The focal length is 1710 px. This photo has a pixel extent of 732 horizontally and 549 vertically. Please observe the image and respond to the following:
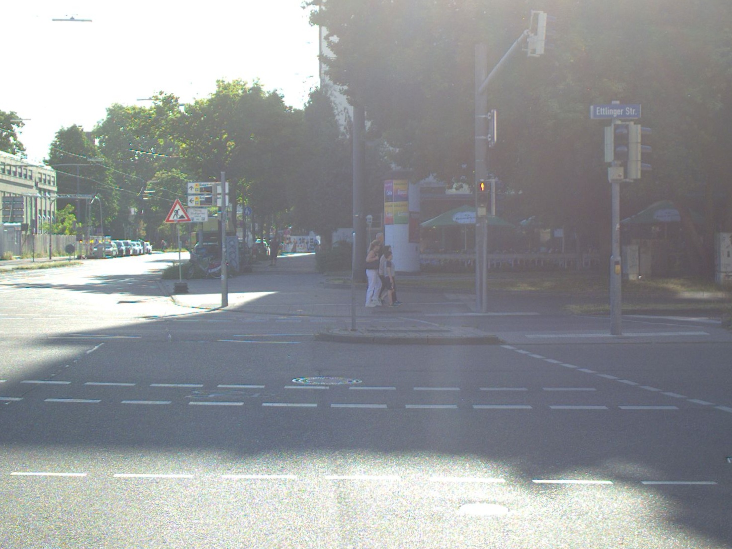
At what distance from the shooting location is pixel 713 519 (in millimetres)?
10113

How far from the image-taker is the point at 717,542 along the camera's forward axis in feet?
30.4

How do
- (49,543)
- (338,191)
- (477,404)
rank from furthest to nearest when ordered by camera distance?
(338,191)
(477,404)
(49,543)

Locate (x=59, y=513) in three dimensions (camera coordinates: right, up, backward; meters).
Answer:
(-1.76, -1.37, -9.80)

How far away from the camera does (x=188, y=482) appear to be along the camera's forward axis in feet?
36.4

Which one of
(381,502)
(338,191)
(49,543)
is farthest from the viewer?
(338,191)

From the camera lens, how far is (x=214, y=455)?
1274 cm

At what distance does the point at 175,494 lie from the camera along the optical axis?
35.1 ft

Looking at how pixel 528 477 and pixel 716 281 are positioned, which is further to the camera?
pixel 716 281

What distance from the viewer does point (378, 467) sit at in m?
12.1

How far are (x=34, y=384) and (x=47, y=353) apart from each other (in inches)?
179

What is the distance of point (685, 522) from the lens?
1007 centimetres

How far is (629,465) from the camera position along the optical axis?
41.1ft

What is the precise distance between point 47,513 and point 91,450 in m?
3.03

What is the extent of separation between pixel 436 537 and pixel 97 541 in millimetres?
1817

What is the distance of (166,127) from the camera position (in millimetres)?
78573

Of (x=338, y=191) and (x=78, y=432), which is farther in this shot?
(x=338, y=191)

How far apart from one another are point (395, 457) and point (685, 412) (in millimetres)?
4558

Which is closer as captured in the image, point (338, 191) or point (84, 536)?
point (84, 536)

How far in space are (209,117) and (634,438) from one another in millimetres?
63225

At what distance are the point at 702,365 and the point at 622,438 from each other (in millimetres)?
7296

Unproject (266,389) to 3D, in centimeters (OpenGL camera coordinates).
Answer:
(-106, -121, -1818)

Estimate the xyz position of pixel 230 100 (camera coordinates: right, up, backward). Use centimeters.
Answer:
(-628, 801, -7928)
